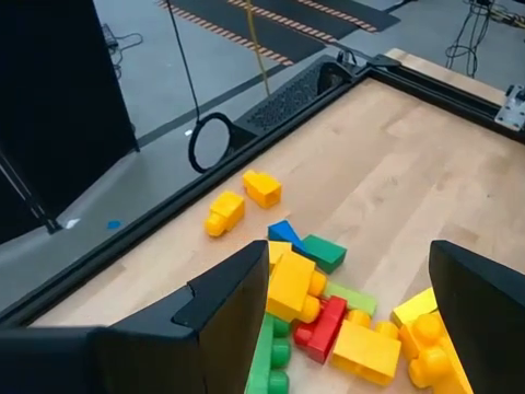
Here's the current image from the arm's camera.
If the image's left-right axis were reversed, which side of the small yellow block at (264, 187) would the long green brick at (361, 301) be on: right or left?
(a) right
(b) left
(b)
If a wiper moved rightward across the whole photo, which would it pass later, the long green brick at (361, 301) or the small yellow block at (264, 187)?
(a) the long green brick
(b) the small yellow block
(a)
